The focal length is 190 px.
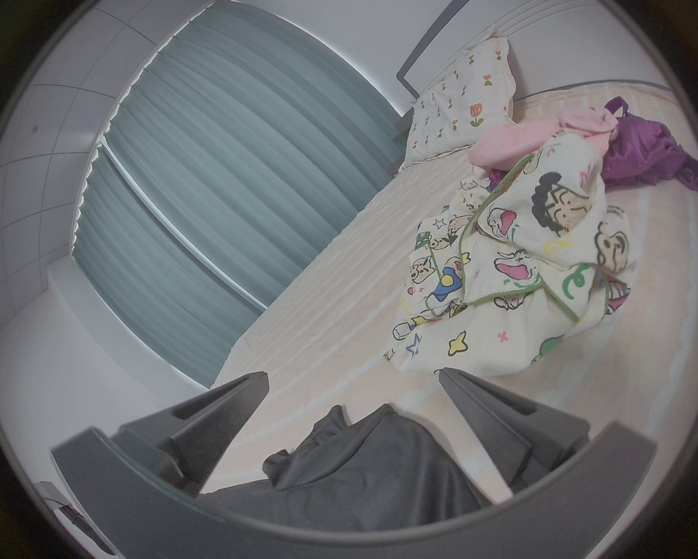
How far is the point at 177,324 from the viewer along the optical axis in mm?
1432

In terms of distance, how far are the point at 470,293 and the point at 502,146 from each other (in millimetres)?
194

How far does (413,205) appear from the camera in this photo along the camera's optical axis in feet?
1.581

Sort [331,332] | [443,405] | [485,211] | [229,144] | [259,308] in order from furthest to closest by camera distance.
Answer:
[259,308] > [229,144] > [331,332] > [485,211] > [443,405]

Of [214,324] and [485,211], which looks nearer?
[485,211]

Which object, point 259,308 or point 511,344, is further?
point 259,308

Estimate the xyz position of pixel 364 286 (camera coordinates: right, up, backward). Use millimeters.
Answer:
(34, -14, -382)

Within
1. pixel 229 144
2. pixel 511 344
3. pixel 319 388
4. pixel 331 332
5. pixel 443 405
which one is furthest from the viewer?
pixel 229 144

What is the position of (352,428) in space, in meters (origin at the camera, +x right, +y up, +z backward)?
(0.004, -0.155, -0.165)

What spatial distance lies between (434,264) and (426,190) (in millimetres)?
358

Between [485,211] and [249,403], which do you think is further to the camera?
[485,211]

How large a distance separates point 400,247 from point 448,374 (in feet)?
1.067

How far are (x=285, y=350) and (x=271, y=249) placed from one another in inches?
41.23

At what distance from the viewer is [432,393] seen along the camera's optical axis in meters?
0.145

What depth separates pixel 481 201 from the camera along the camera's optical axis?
0.200 meters

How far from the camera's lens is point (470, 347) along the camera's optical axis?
12.5 cm

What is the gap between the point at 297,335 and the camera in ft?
1.541

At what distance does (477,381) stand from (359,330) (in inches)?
9.16

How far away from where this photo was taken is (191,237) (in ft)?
3.899

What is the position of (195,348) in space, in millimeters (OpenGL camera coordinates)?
(-1584, -714, -1559)

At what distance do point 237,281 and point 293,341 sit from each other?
3.904ft

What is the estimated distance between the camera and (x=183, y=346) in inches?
60.10

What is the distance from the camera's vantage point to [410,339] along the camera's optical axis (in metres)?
0.184
